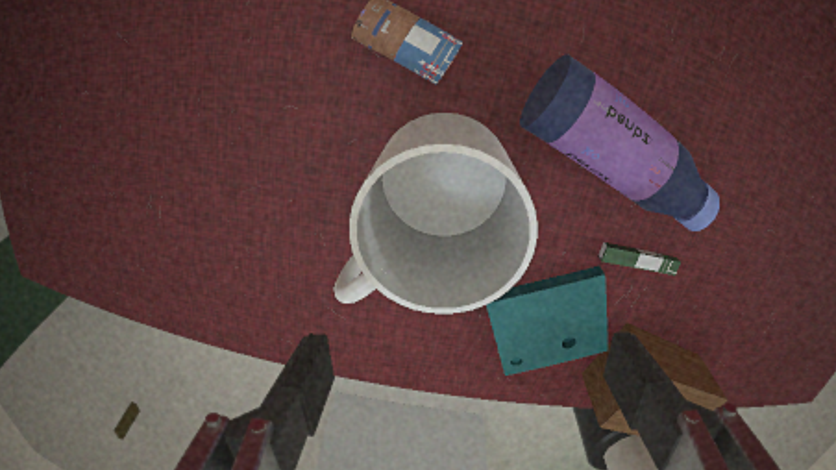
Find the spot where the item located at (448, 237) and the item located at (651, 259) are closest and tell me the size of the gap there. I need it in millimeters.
approx. 74 mm

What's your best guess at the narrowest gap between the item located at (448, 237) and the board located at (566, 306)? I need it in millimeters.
approx. 47 mm

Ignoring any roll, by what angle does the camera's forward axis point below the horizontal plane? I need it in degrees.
approx. 63°

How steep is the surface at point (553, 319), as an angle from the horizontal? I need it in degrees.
approx. 0°

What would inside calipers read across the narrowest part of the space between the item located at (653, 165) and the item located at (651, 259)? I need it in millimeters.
approx. 33 mm

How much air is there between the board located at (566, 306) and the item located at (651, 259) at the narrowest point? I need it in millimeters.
approx. 7 mm

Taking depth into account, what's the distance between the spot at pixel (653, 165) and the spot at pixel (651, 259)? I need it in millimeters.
approx. 92 mm

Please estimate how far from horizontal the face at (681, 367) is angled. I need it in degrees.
approx. 90°

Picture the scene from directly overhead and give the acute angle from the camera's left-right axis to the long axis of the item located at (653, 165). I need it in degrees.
approx. 27°

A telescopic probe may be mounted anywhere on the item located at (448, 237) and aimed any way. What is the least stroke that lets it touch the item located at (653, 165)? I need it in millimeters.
approx. 14 mm

